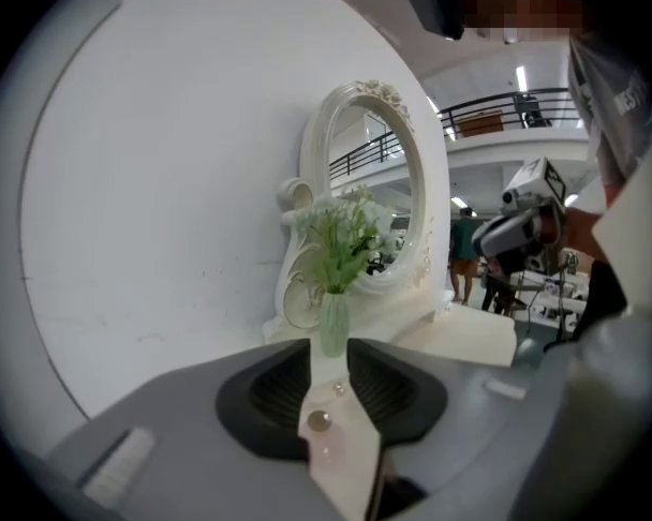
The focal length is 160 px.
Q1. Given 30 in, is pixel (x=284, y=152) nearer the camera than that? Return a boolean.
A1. true

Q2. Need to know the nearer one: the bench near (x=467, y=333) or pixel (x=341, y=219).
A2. pixel (x=341, y=219)

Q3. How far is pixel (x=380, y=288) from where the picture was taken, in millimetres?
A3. 462 mm

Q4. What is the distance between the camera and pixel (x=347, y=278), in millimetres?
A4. 284 mm

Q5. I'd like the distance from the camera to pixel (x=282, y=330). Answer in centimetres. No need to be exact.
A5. 34 cm

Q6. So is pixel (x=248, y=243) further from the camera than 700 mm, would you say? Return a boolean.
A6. false

